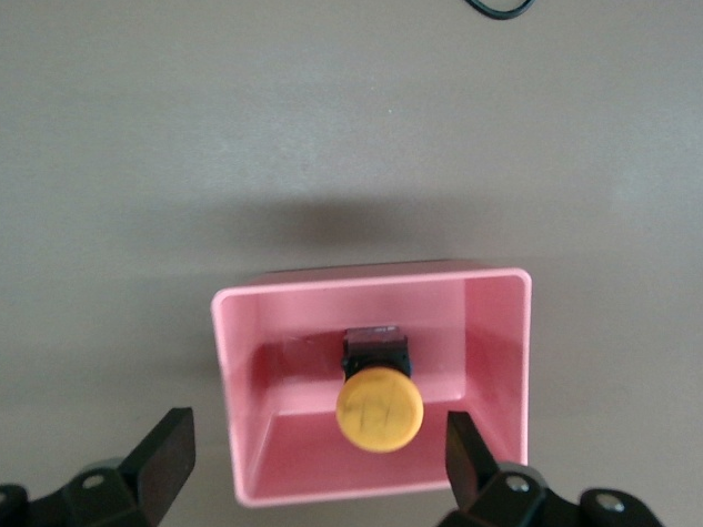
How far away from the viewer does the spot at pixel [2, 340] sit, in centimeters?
about 25 centimeters

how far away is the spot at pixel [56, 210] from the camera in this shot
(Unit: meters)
about 0.24 meters

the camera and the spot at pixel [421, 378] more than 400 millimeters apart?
no

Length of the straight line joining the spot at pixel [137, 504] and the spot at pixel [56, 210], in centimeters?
about 20 centimeters

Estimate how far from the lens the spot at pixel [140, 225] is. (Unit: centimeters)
about 25 centimeters

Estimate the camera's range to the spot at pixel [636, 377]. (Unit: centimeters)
about 29 centimeters

